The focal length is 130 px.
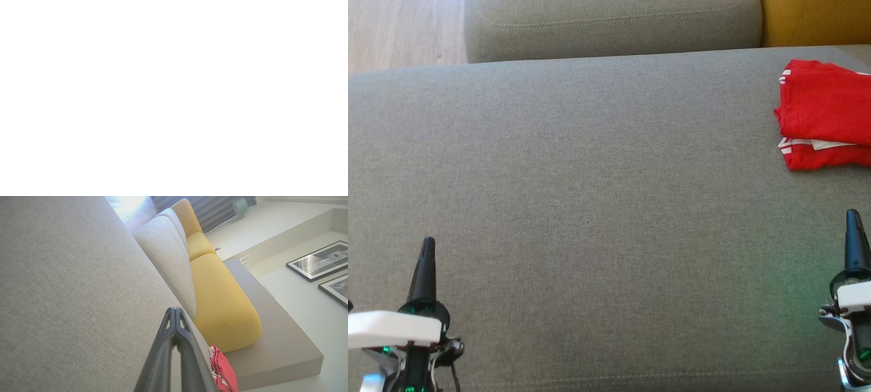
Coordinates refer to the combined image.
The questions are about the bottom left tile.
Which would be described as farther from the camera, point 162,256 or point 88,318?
point 162,256

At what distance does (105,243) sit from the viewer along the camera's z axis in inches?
9.64

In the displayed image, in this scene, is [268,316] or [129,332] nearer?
[129,332]

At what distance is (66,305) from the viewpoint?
0.144 metres

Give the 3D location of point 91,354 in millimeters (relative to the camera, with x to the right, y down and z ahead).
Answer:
(-95, 62, 150)

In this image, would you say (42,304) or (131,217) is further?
(131,217)

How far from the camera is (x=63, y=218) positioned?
18.4 cm

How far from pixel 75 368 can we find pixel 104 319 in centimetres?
6.5

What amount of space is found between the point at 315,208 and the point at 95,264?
9.068 feet

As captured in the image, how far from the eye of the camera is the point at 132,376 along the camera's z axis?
0.186m

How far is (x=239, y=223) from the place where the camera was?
2707 mm

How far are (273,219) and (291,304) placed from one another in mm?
1637

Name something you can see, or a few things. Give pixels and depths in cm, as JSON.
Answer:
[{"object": "garment", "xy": [224, 370], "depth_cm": 50.5}]

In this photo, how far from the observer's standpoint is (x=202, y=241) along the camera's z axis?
6.646 feet

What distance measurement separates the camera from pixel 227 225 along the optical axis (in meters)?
2.989

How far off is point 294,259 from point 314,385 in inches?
59.35

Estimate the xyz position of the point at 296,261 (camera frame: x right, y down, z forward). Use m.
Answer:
(1.456, -0.463, 1.527)

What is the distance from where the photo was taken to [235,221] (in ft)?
9.479
